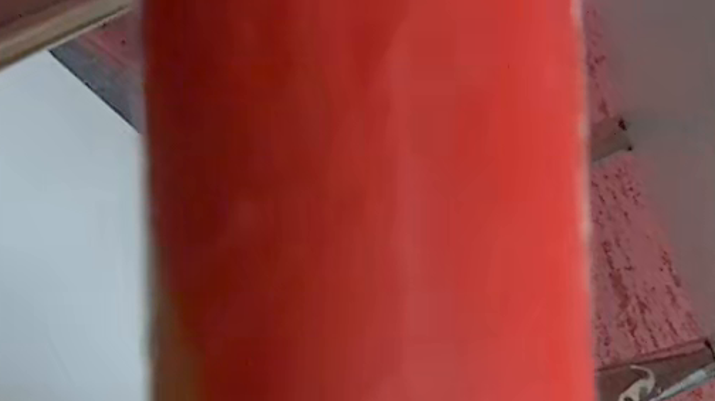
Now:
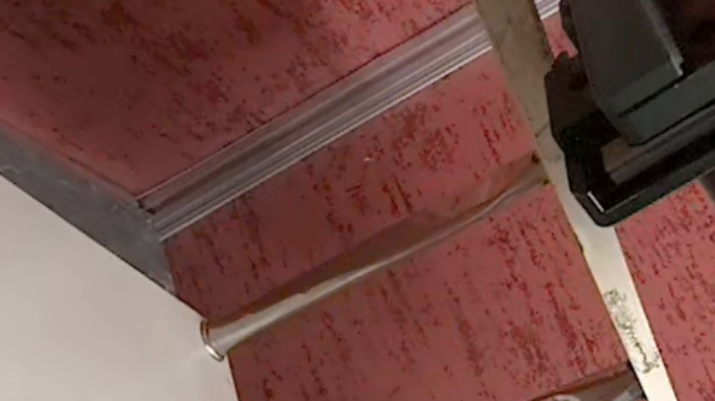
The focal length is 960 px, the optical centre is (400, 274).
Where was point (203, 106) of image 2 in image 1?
hidden
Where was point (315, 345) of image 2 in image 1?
hidden
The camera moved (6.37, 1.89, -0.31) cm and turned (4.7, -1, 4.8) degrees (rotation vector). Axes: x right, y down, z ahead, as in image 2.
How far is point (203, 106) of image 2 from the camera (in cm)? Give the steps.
In image 1: hidden, so can't triangulate
Depth by eye ≈ 83.6 cm
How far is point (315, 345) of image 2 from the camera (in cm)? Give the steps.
In image 1: hidden, so can't triangulate
Depth by eye ≈ 88.0 cm
